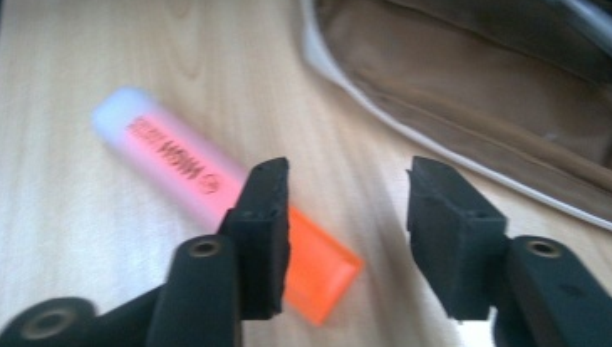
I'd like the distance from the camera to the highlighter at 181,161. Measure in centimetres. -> 13.2
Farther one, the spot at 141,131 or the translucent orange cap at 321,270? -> spot at 141,131
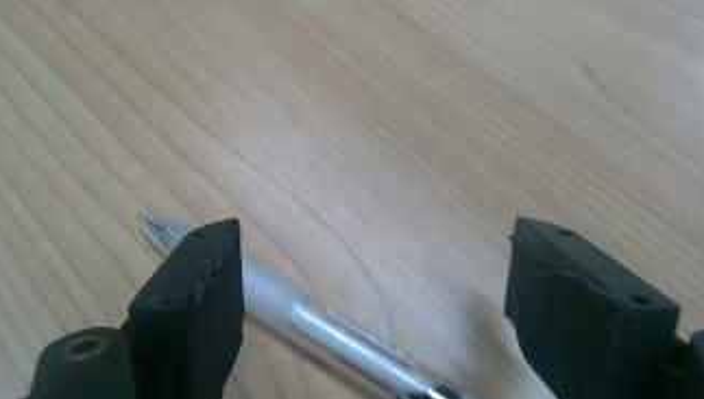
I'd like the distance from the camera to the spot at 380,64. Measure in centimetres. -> 16.3
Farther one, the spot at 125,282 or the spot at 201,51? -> spot at 201,51
